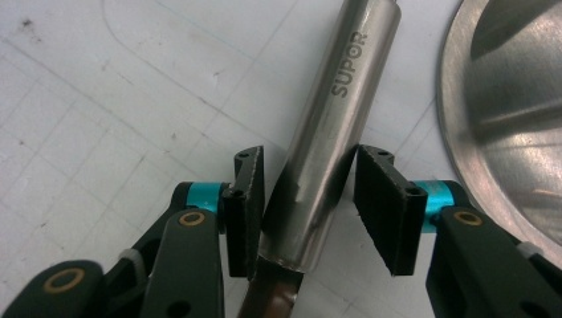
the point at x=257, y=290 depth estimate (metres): 0.09
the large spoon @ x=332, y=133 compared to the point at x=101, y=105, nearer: large spoon @ x=332, y=133
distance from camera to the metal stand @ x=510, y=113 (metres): 0.10
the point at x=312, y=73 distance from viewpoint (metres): 0.11
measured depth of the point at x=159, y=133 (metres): 0.12
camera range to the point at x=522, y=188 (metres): 0.10
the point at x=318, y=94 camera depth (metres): 0.10
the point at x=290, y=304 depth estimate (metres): 0.09
